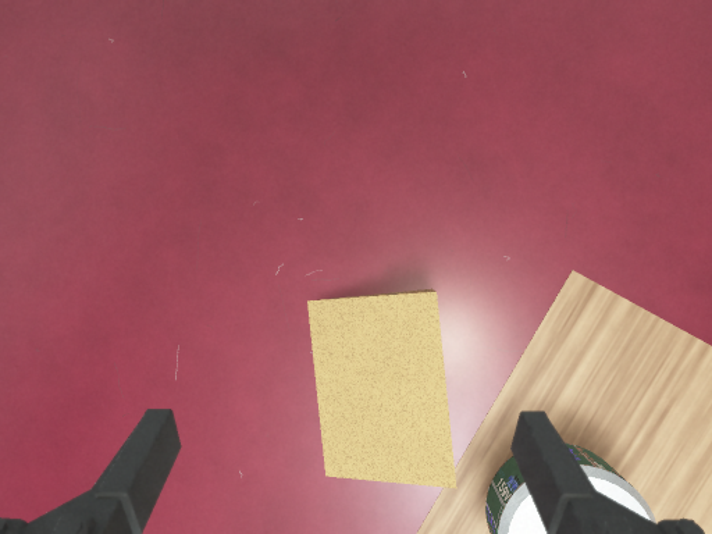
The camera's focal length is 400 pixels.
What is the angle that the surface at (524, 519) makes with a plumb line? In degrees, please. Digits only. 90
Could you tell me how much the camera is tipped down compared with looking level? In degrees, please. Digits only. 86
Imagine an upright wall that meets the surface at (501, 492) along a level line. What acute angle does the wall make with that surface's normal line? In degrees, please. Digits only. 90
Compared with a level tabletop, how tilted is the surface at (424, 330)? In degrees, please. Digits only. 16
